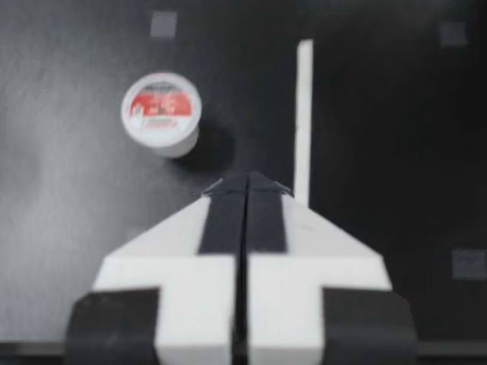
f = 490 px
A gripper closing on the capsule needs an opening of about 51 millimeters.
